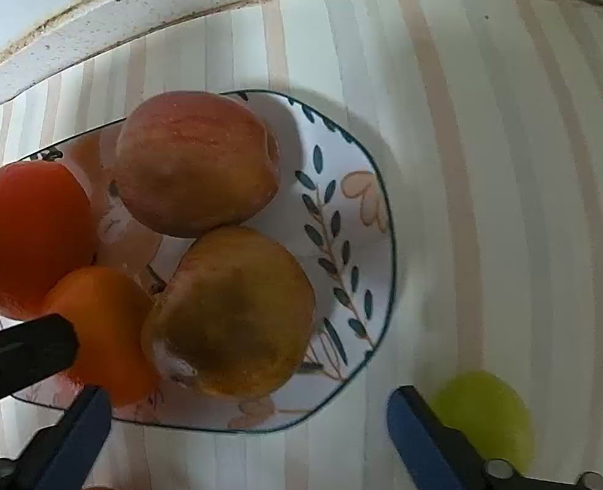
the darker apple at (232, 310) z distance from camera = 118 millimeters
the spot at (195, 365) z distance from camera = 115 millimeters
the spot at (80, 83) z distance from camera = 232 millimeters
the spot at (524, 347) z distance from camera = 160 millimeters
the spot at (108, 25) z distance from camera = 209 millimeters
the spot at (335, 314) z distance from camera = 164 millimeters
